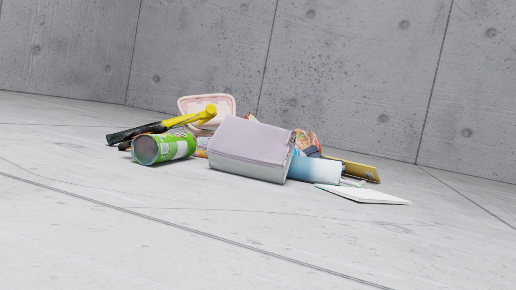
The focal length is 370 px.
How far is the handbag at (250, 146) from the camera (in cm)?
93.2
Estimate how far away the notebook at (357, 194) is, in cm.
95.0
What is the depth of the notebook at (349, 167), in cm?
127.8
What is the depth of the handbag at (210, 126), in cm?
118.8
